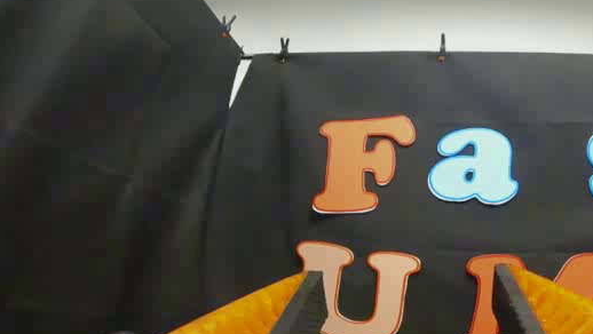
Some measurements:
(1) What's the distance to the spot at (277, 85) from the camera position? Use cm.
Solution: ~108.8cm
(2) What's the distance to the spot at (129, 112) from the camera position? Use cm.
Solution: ~75.6cm
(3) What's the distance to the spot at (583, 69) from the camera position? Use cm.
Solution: ~69.7cm
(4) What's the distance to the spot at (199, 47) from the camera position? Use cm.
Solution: ~99.2cm
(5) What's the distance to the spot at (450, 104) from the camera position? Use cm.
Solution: ~84.1cm
